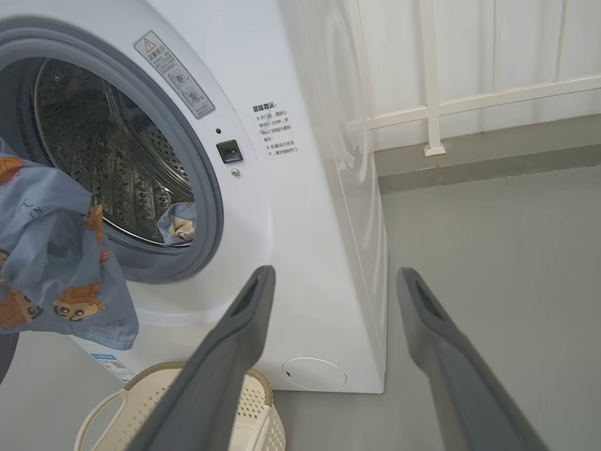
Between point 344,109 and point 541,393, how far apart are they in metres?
0.487

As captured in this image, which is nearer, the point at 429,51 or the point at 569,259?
the point at 569,259

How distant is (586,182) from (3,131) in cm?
115.7

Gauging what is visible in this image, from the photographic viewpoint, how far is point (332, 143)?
31.0cm

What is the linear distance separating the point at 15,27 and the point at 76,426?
71.2 cm

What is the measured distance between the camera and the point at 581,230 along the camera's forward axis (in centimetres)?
60.6

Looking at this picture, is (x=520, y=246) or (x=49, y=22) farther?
(x=520, y=246)

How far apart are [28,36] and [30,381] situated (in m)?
0.866

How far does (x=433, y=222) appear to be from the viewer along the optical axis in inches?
31.51

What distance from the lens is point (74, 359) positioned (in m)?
0.796

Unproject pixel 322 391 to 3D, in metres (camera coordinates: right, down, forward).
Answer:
(0.038, 0.280, 0.516)

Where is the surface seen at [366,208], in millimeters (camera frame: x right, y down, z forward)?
(104, -26, 475)

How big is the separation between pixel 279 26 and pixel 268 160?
0.107 meters

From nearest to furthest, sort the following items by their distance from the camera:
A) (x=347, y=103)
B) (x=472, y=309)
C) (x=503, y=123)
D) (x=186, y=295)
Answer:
(x=347, y=103), (x=186, y=295), (x=472, y=309), (x=503, y=123)

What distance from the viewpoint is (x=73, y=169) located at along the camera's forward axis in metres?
0.532

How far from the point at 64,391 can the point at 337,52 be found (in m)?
0.904

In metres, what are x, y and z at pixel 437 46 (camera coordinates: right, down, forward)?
(0.374, -0.492, 0.799)

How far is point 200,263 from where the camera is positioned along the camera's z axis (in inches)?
16.53

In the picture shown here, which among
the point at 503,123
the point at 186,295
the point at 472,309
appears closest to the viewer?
the point at 186,295

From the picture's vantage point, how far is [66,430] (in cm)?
63.5

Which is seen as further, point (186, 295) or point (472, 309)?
point (472, 309)

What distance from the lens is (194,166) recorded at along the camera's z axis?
1.089 feet

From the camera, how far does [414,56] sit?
0.823 metres
